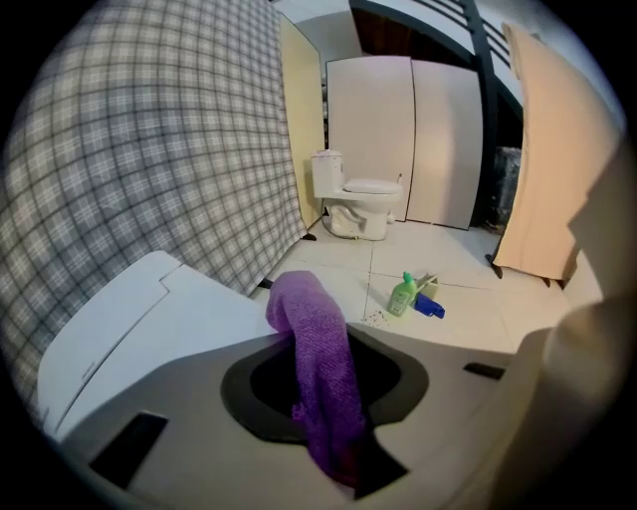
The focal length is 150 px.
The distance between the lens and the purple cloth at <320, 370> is 0.071m.
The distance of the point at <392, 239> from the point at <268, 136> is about 1.098m.
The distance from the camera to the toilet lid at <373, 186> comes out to 0.921m.
